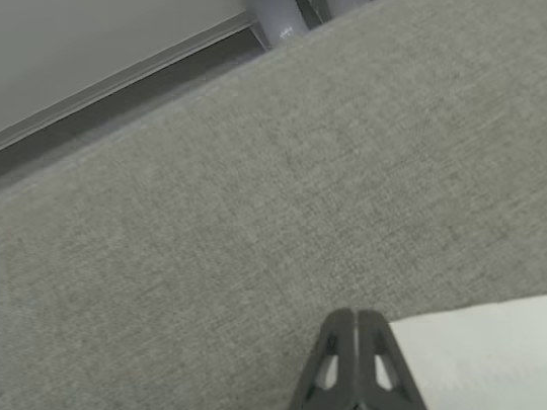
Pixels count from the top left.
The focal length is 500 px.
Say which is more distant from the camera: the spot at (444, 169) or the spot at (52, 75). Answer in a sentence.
From the camera's viewpoint, the farther of the spot at (444, 169) and the spot at (52, 75) is the spot at (52, 75).
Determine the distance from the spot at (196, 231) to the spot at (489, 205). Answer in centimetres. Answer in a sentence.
The actual distance between the spot at (196, 231) and the spot at (489, 205) is close to 7.7 centimeters.
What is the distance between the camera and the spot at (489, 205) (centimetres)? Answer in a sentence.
The picture puts the spot at (489, 205) at a depth of 12.1 centimeters.
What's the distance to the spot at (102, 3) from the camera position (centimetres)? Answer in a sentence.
Relative to the camera, the spot at (102, 3) sits at a depth of 44.4 centimeters.
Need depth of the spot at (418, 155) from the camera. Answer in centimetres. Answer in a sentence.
From the look of it, the spot at (418, 155) is 13.2 centimeters from the camera.
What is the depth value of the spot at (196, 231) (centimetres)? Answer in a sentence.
The depth of the spot at (196, 231) is 13.6 centimeters.
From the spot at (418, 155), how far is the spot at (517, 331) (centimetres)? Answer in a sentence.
As the crow flies, the spot at (418, 155) to the spot at (517, 331) is 5.3 centimeters.
